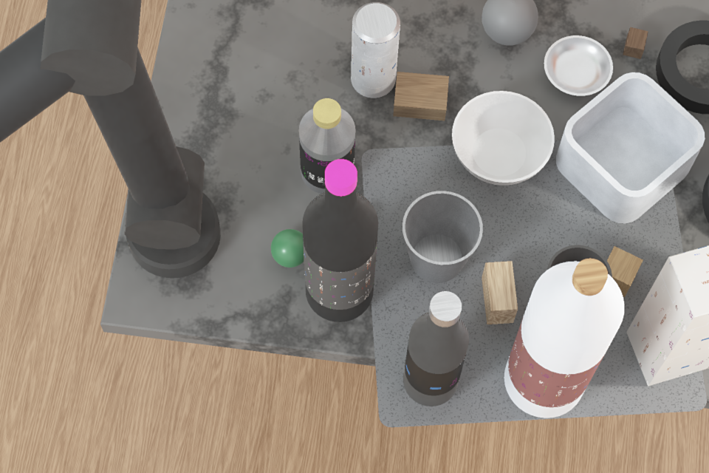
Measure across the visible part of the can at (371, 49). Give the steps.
Physical size: about 5.2 cm
Endpoints: (351, 49), (398, 51)
Apparent size = sqrt((398 - 351)^2 + (51 - 49)^2) = 47 px
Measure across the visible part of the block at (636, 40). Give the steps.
Physical size: about 3.3 cm
Endpoints: (632, 56), (639, 29)
Apparent size = sqrt((639 - 632)^2 + (56 - 29)^2) = 28 px
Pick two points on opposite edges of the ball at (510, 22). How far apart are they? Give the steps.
Physical size: about 6.4 cm
Endpoints: (482, 22), (537, 22)
Apparent size = 537 - 482 = 55 px
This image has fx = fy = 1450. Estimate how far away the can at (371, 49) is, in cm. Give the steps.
Depth = focal length * physical size / apparent size = 1450 * 5.2 / 47 = 160.4 cm
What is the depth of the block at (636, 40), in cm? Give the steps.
Depth = focal length * physical size / apparent size = 1450 * 3.3 / 28 = 170.9 cm
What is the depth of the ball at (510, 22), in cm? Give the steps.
Depth = focal length * physical size / apparent size = 1450 * 6.4 / 55 = 168.7 cm
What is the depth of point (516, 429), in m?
2.497
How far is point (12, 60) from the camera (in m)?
1.216
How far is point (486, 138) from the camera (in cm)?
169.6
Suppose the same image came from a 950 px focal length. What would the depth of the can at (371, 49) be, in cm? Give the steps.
Depth = focal length * physical size / apparent size = 950 * 5.2 / 47 = 105.1 cm
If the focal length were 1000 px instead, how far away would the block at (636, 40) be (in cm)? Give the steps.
Depth = focal length * physical size / apparent size = 1000 * 3.3 / 28 = 117.9 cm
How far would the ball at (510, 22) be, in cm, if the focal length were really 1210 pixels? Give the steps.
Depth = focal length * physical size / apparent size = 1210 * 6.4 / 55 = 140.8 cm
